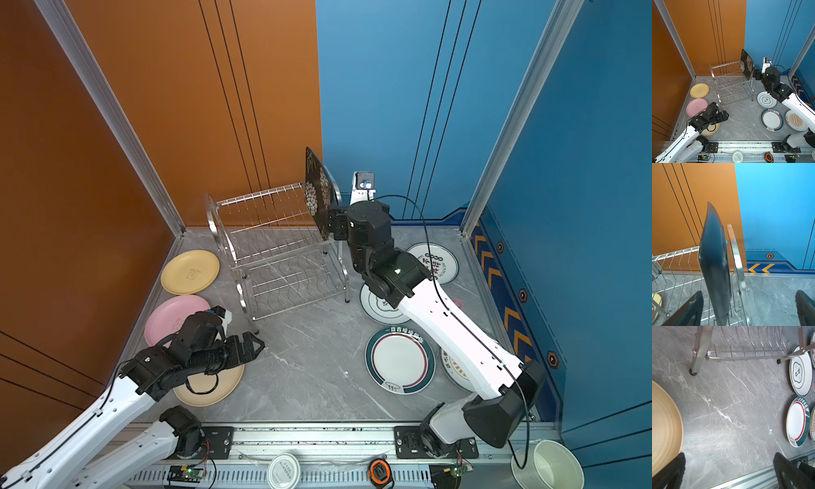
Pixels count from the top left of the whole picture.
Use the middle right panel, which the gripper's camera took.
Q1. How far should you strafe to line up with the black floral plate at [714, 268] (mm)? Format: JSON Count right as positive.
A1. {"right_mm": -37}

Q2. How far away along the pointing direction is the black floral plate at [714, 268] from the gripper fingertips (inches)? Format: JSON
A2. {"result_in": 1.1}

